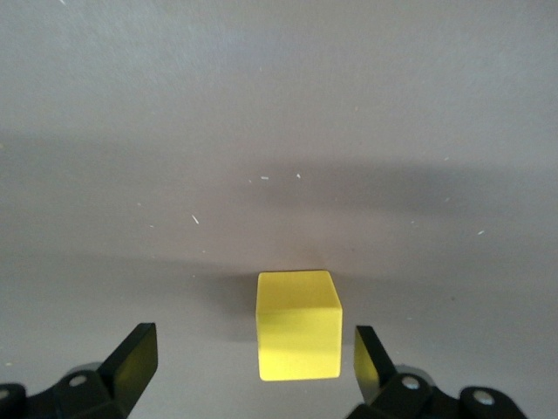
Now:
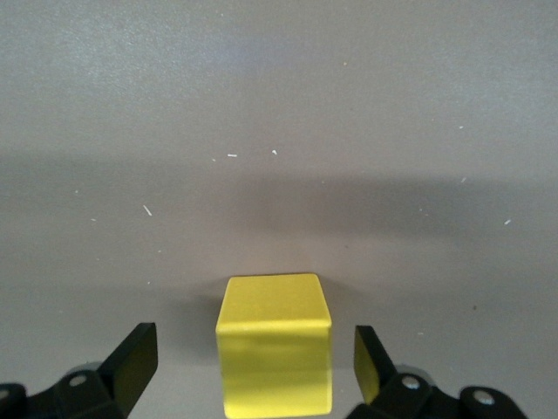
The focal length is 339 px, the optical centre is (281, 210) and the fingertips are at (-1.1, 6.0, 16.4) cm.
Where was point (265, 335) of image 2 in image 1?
[291, 320]
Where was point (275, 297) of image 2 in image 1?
[297, 289]
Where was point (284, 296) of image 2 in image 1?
[304, 288]
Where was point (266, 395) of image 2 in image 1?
[291, 363]
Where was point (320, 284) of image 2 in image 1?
[332, 278]
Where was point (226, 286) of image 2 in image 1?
[257, 279]
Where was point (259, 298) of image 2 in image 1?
[285, 290]
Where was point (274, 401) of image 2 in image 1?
[297, 368]
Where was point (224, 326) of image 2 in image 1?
[259, 312]
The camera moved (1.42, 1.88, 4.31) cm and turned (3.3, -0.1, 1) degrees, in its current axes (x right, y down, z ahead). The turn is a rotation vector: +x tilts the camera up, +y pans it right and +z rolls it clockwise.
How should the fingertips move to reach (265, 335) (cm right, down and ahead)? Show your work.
Match in image 1: (291, 320)
Lens distortion: small
Without the rotation = (291, 320) rotated by (-3.3, 0.1, -1) degrees = (294, 342)
Shift in x = 294 - 265 = 29 px
Pixels from centre = 294 - 281 = 13 px
Depth = (focal length · move right - pixels from centre · move ahead) / shift = (339 · 1.42 - 13 · 4.31) / 29 = (481.38 - 56.03) / 29 = 425.35 / 29 = 14.7 cm
Right of the camera = (x - centre x) · depth / focal length = (265 - 281) · 14.7 / 339 = -0.7 cm
Down from the camera = (y - centre y) · depth / focal length = (335 - 210) · 14.7 / 339 = 5.4 cm
From the fingertips = (right, down, depth) - fingertips = (-0.7, 5.4, 14.7) - (-1.1, 6.0, 16.4) = (0.4, -0.6, -1.7) cm
Would the fingertips close on that exact spot? yes
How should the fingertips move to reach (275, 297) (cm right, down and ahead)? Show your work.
Match in image 1: (297, 289)
Lens distortion: small
Without the rotation = (297, 289) rotated by (-3.3, 0.1, -1) degrees = (299, 310)
Shift in x = 299 - 275 = 24 px
Pixels from centre = 299 - 281 = 18 px
Depth = (focal length · move right - pixels from centre · move ahead) / shift = (339 · 1.42 - 18 · 4.31) / 24 = (481.38 - 77.58) / 24 = 403.8 / 24 = 16.8 cm
Right of the camera = (x - centre x) · depth / focal length = (275 - 281) · 16.8 / 339 = -0.3 cm
Down from the camera = (y - centre y) · depth / focal length = (297 - 210) · 16.8 / 339 = 4.3 cm
From the fingertips = (right, down, depth) - fingertips = (-0.3, 4.3, 16.8) - (-1.1, 6.0, 16.4) = (0.8, -1.7, 0.4) cm
Would the fingertips close on that exact spot? maybe
